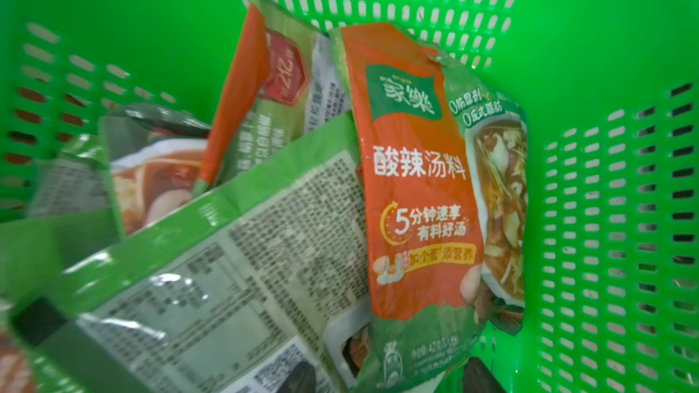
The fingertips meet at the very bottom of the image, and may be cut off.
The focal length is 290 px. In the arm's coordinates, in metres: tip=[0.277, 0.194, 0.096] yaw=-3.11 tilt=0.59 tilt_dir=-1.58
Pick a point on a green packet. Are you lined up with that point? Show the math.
Green packet: pixel (182, 320)
Where the gripper would land: (387, 364)
Offset right in the image ≈ -0.057 m
Offset up in the image ≈ 0.020 m
Image right, in the arm's axes = (cos(yaw), sin(yaw)) = (cos(-3.11), sin(-3.11)) = (-1.000, -0.032)
Image up, in the arm's axes = (-sin(yaw), cos(yaw)) = (0.032, -1.000)
Move = offset right × image right + offset up × image up = -0.057 × (-1.000, -0.032) + 0.020 × (0.032, -1.000) = (0.058, -0.018) m
Goal = tip + move = (0.277, 0.194) + (0.058, -0.018) = (0.335, 0.176) m
Distance to move = √(0.058² + (-0.018)²) = 0.061 m
Lined up (within 0.02 m)? 0.061 ≥ 0.02, so no
